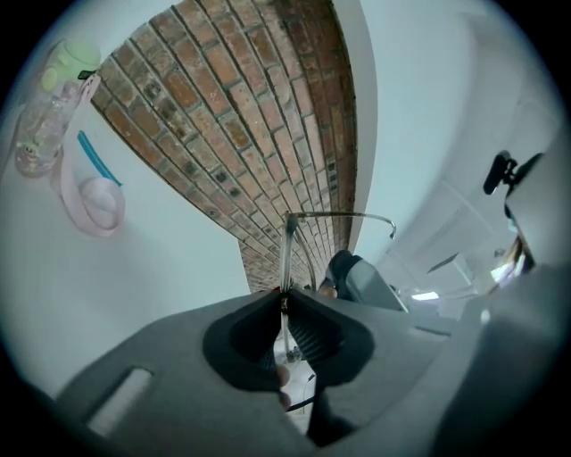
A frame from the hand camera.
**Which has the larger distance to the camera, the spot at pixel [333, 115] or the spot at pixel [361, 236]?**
the spot at pixel [361, 236]

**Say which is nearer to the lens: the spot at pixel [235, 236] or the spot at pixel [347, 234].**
the spot at pixel [235, 236]

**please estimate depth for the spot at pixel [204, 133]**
29.3 cm

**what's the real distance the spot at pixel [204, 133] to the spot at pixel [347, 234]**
131.4 cm

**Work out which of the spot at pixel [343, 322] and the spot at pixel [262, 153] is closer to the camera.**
the spot at pixel [343, 322]

